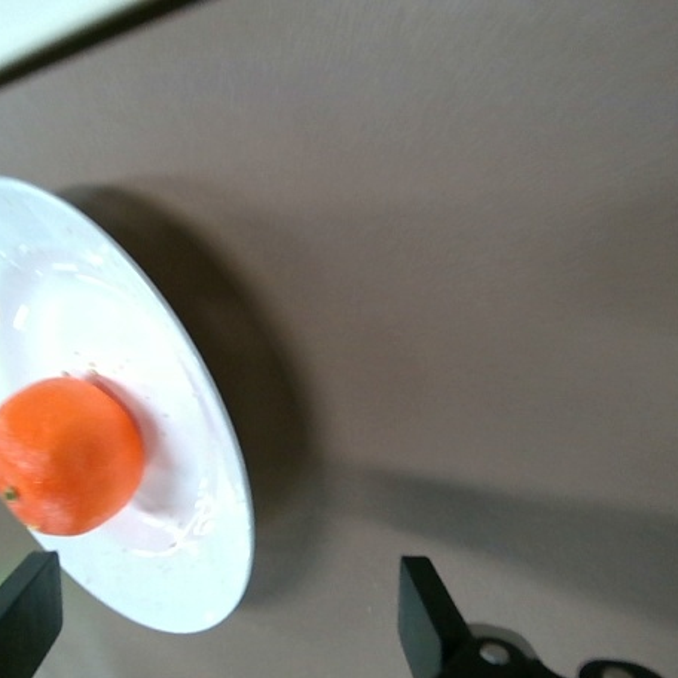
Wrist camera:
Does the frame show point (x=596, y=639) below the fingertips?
Yep.
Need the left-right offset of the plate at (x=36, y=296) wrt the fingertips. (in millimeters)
106 mm to the left.
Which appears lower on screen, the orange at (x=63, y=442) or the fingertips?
The fingertips.
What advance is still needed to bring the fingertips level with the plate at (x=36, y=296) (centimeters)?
13.3 cm.
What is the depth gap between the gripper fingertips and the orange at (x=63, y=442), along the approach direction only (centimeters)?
9.0 cm.
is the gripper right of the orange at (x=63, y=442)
Yep.
